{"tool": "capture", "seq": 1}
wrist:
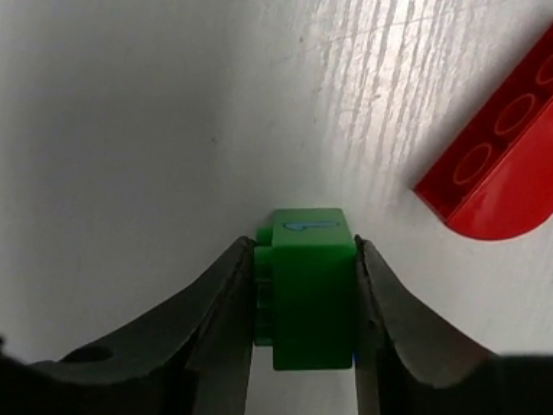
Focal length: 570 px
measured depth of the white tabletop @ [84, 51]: 147 millimetres
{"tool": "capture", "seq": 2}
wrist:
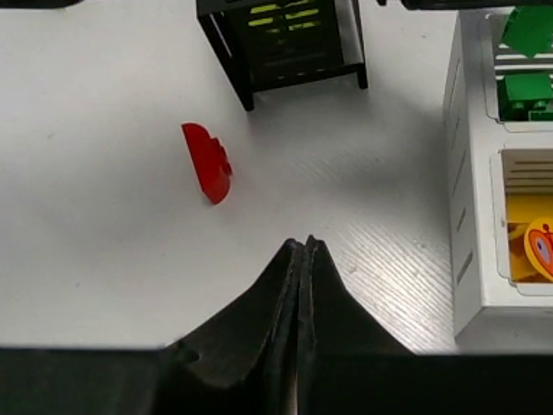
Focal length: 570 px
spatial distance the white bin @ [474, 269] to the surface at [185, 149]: 279 millimetres
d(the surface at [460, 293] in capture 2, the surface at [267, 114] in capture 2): 227 millimetres
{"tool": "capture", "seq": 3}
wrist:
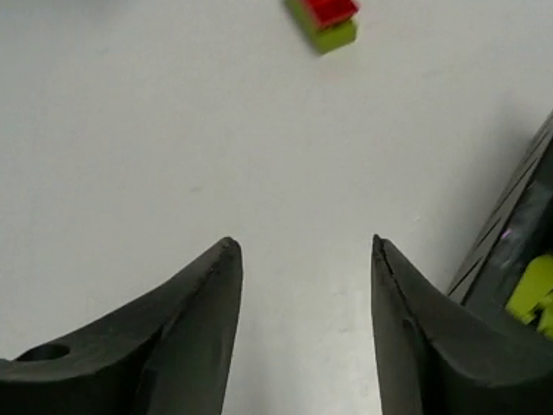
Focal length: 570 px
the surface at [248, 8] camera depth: 459 millimetres
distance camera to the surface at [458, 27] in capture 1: 145 millimetres
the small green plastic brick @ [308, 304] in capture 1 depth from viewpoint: 131 millimetres
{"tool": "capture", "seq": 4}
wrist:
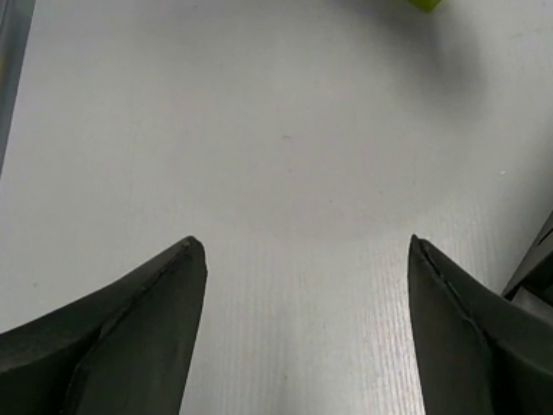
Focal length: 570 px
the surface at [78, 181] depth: 408 millimetres
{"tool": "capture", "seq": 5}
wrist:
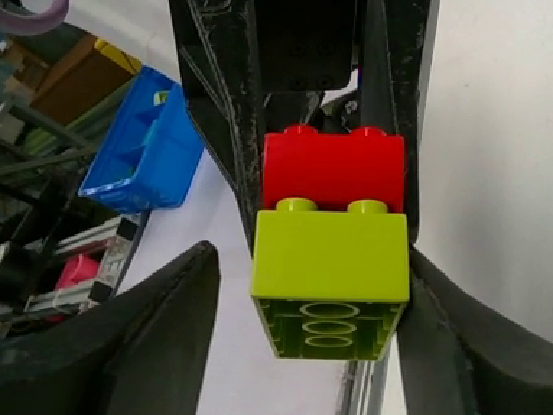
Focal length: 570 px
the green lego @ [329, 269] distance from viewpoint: 114 millimetres
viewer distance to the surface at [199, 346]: 134 millimetres
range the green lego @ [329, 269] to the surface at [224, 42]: 71 millimetres
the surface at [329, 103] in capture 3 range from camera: 421 millimetres
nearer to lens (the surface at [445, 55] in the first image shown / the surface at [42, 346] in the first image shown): the surface at [445, 55] in the first image shown
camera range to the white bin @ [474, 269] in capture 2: 300 millimetres
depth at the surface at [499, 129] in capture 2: 303 millimetres
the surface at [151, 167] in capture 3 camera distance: 409 millimetres
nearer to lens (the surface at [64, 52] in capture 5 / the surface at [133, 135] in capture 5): the surface at [133, 135] in capture 5
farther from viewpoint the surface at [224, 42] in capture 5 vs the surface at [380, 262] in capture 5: the surface at [224, 42] in capture 5
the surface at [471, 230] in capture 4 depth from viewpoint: 366 millimetres
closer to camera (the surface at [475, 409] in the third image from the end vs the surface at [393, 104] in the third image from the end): the surface at [475, 409] in the third image from the end
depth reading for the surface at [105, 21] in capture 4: 462 millimetres
